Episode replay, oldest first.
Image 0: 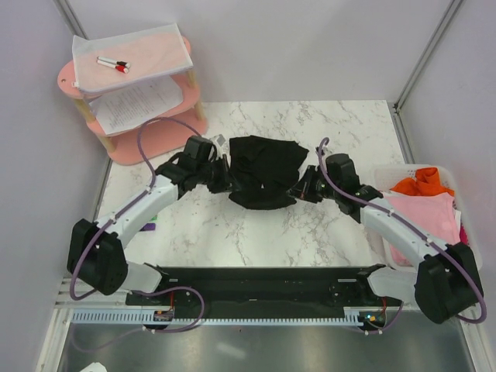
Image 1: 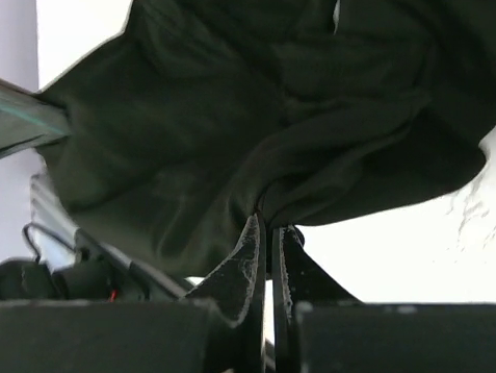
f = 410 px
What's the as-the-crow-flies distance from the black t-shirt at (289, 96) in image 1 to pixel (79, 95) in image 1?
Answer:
Approximately 12.2 cm.
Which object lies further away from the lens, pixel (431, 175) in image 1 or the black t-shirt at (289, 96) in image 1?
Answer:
I think the black t-shirt at (289, 96) in image 1.
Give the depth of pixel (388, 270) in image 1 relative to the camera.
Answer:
It's 26.8 cm away.
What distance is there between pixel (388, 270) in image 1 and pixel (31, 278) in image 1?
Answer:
My estimate is 41.0 cm.
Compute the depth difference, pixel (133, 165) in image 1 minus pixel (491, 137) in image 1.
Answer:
3.6 cm more distance.
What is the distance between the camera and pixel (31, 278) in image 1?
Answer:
Approximately 48.9 cm.
